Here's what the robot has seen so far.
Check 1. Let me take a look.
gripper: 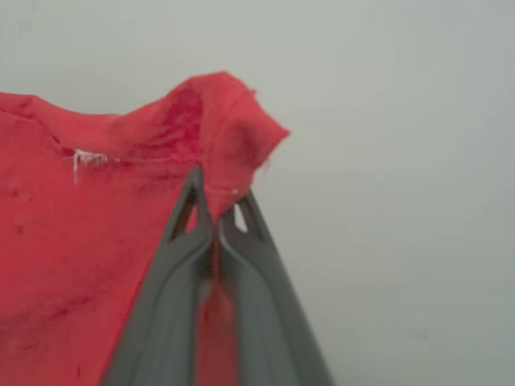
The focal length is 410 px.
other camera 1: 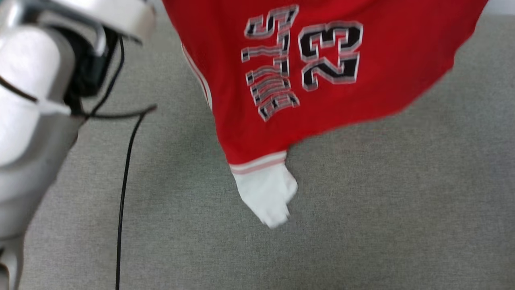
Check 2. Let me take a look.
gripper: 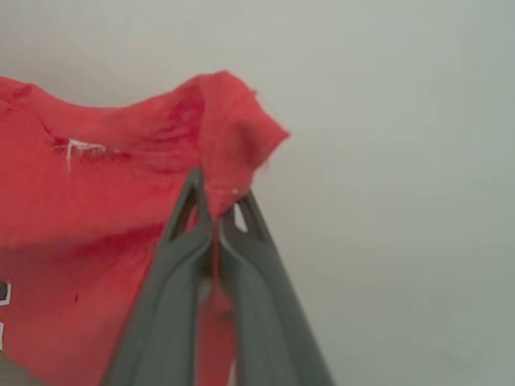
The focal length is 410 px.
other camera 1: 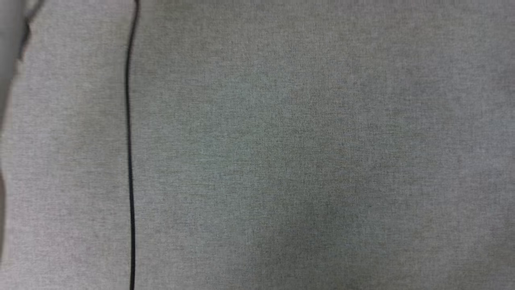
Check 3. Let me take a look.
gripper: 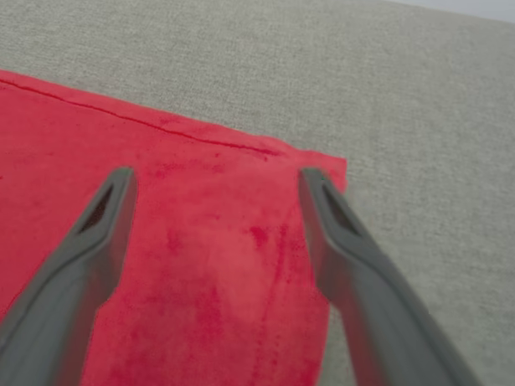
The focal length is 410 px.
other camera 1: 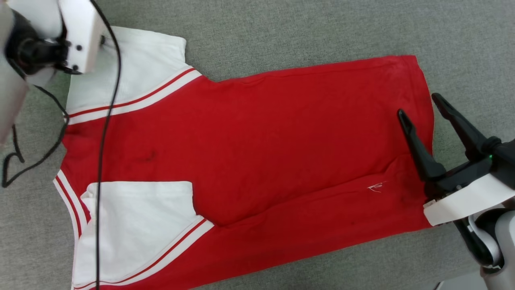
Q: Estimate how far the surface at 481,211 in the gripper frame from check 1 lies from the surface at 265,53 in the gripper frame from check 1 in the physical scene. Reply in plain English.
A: Roughly 0.246 m.
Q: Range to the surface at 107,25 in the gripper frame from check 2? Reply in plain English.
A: It's about 0.275 m away.
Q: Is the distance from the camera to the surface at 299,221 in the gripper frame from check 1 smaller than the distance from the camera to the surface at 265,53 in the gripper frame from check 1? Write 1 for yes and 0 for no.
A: 0
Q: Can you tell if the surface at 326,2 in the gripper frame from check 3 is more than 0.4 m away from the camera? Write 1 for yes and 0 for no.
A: 0
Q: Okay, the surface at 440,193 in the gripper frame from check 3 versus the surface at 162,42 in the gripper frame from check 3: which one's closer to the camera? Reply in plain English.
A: It's the surface at 440,193 in the gripper frame from check 3.
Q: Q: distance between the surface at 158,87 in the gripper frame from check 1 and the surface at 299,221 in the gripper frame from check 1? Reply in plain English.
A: The distance is about 0.215 m.
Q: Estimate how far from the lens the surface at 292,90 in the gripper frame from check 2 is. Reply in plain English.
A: Maybe 0.266 m.
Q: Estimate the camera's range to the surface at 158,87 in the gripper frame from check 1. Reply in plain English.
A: Maybe 0.439 m.
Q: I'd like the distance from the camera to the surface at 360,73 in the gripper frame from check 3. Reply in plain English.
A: It's about 0.246 m away.
